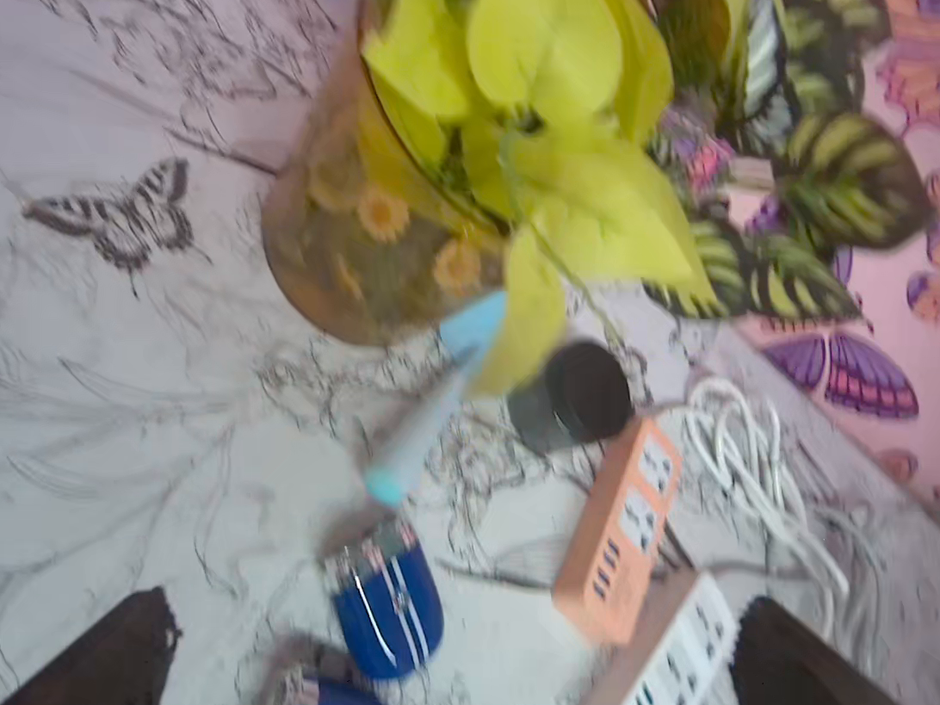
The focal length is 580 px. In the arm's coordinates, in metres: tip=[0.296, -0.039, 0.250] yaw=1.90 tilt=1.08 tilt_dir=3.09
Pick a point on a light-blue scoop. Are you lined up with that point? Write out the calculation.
Light-blue scoop: at (392, 464)
Where the gripper would land if it went straight down: (160, 632)
Error right in the picture ≈ 0.107 m
Error up in the picture ≈ 0.083 m
Picture right, in the arm's axes = (cos(yaw), sin(yaw)) = (cos(1.90), sin(1.90)) = (-0.323, 0.946)
Picture up, in the arm's axes = (-sin(yaw), cos(yaw)) = (-0.946, -0.323)
Move = error right × picture right + error up × picture up = 0.107 × (-0.323, 0.946) + 0.083 × (-0.946, -0.323) = (-0.113, 0.074) m
New position = tip + move = (0.296, -0.039) + (-0.113, 0.074) = (0.183, 0.035) m
Distance to move = √((-0.113)² + 0.074²) = 0.135 m
Lined up (within 0.02 m)? 0.135 ≥ 0.02, so no
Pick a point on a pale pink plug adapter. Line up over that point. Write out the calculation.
Pale pink plug adapter: at (599, 589)
Where the gripper would land if it went straight down: (160, 632)
Error right in the picture ≈ 0.256 m
Error up in the picture ≈ 0.022 m
Picture right, in the arm's axes = (cos(yaw), sin(yaw)) = (cos(1.90), sin(1.90)) = (-0.323, 0.946)
Picture up, in the arm's axes = (-sin(yaw), cos(yaw)) = (-0.946, -0.323)
Move = error right × picture right + error up × picture up = 0.256 × (-0.323, 0.946) + 0.022 × (-0.946, -0.323) = (-0.103, 0.235) m
New position = tip + move = (0.296, -0.039) + (-0.103, 0.235) = (0.193, 0.196) m
Distance to move = √((-0.103)² + 0.235²) = 0.257 m
Lined up to begin with (within 0.02 m)? 0.257 ≥ 0.02, so no
